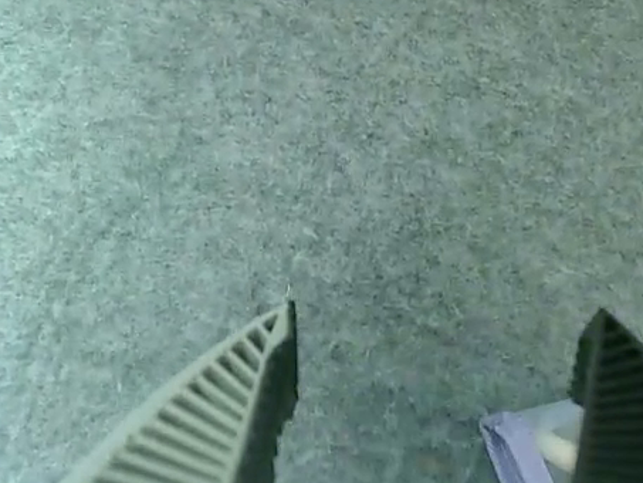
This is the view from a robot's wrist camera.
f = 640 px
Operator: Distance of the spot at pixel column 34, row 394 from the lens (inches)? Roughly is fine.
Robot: 10 inches.
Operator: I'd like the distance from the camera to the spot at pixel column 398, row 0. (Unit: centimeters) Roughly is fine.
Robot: Looks like 35 centimeters.
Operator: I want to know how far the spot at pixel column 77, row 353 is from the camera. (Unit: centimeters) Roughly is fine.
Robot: Around 25 centimeters.
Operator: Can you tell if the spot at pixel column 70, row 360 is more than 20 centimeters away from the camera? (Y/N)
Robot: Y
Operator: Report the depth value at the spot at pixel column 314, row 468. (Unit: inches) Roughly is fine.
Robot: It's about 10 inches away.
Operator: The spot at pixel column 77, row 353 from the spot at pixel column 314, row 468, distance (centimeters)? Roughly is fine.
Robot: I get 10 centimeters.
